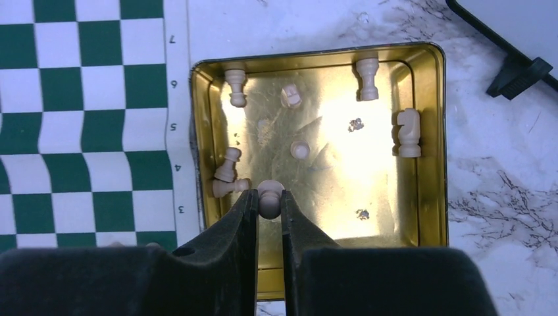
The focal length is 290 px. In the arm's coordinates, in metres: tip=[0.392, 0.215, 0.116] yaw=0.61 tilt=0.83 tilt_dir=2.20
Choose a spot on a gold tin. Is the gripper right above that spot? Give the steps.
Gold tin: pixel (368, 193)
Where the gripper would land: (278, 176)
Offset right in the picture ≈ 0.077 m
Offset up in the picture ≈ -0.015 m
Picture right, in the arm's axes = (cos(yaw), sin(yaw)) = (cos(0.61), sin(0.61)) = (0.820, 0.573)
Picture up, in the arm's axes = (-sin(yaw), cos(yaw)) = (-0.573, 0.820)
Move = offset right · picture right + offset up · picture up = 0.077 · (0.820, 0.573) + (-0.015) · (-0.573, 0.820) = (0.072, 0.032) m
Target = tip + move = (0.392, 0.215) + (0.072, 0.032) = (0.464, 0.247) m
Distance to move = √(0.072² + 0.032²) = 0.079 m
Lined up (within 0.02 m)? 0.079 ≥ 0.02, so no
